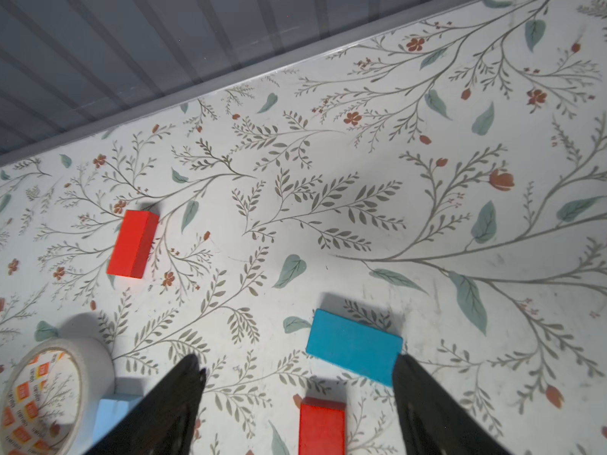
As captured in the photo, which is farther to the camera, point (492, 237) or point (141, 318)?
point (141, 318)

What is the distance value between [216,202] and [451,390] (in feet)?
0.763

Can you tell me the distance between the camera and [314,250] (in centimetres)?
21.3

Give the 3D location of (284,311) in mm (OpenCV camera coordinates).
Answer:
(-16, 62, 205)

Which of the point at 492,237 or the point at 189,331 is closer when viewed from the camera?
the point at 492,237

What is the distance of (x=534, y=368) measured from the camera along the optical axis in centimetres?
15.9

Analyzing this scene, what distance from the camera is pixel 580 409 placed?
0.150 meters

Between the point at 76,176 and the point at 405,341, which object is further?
the point at 76,176

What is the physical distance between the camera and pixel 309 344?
17.8cm

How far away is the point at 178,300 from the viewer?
23.0 centimetres

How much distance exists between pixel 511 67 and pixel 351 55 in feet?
0.462

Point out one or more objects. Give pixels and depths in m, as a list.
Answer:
- mat (460, 177): 0.201 m

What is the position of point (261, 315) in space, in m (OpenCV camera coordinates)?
(-0.035, 0.067, 0.208)

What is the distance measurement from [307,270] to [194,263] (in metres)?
0.108

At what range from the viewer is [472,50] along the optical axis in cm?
22.9

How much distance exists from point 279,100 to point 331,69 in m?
0.061

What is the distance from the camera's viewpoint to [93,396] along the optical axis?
0.663ft

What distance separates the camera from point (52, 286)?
0.884 ft
